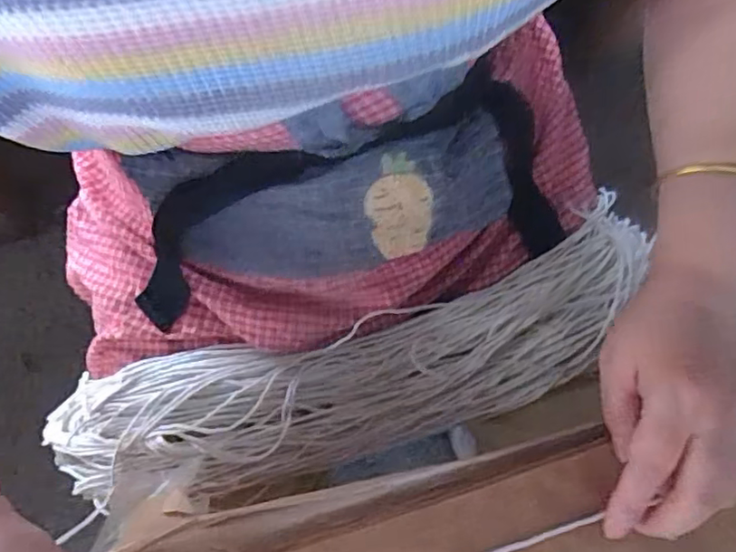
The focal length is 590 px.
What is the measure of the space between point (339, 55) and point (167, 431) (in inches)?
10.56

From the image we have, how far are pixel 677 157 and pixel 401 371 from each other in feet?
0.776

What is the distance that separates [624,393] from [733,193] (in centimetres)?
12.6

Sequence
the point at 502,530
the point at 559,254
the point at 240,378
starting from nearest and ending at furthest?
1. the point at 502,530
2. the point at 240,378
3. the point at 559,254

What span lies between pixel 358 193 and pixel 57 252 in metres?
1.006

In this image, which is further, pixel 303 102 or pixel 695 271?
pixel 695 271

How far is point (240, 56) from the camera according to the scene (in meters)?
0.243

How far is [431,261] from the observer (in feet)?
1.345

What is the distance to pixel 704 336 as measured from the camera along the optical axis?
27.7cm

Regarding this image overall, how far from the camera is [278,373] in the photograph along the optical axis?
41.7cm

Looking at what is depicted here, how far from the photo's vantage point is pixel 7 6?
0.729ft

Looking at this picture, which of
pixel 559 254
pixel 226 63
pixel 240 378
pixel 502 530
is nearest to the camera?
pixel 226 63

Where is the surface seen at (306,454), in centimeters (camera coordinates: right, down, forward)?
(-4.4, 12.8, 42.3)

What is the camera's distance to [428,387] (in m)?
0.442

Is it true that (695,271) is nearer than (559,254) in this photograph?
Yes

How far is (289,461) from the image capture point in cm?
42.1

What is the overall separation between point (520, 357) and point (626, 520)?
0.173 metres

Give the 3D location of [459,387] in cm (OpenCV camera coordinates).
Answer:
(6.9, 8.4, 44.0)

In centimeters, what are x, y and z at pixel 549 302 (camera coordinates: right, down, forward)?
(13.2, 2.0, 42.2)

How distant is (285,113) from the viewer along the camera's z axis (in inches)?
10.40

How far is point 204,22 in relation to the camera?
0.756 feet

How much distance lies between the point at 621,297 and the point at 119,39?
0.358 metres
